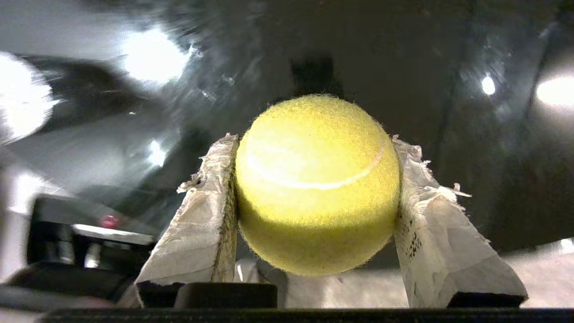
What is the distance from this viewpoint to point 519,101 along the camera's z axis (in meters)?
0.198

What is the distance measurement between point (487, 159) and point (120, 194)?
29.4 centimetres

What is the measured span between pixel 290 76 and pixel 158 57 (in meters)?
0.099

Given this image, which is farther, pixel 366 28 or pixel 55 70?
pixel 55 70

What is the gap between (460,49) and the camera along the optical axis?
0.635ft

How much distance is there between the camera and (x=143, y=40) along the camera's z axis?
0.211m

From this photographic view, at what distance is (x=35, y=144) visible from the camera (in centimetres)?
23.9

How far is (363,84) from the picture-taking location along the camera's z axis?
205mm

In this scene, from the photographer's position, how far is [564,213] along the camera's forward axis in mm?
212

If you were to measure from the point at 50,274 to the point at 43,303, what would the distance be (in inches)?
3.10

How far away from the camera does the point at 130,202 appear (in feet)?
0.813

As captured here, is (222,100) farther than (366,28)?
Yes

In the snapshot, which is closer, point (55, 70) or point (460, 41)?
point (460, 41)

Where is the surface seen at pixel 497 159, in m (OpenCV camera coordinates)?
(0.155, -0.003, 0.209)

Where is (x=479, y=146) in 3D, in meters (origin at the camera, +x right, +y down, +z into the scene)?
(0.140, -0.013, 0.208)

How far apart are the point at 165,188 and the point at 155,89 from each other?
8.1 centimetres

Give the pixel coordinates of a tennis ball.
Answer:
[317,184]

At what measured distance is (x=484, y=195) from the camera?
0.701 feet
